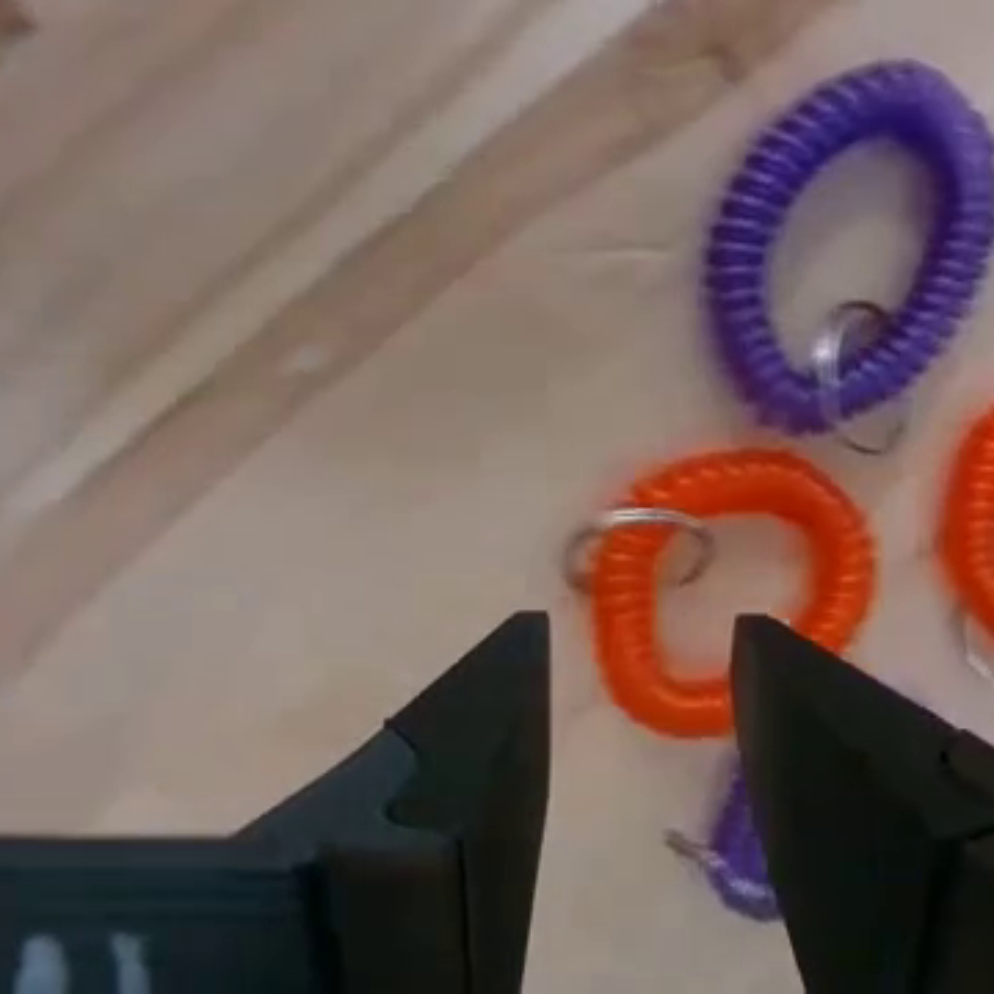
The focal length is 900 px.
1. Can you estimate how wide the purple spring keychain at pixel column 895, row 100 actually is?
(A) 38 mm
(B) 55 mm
B
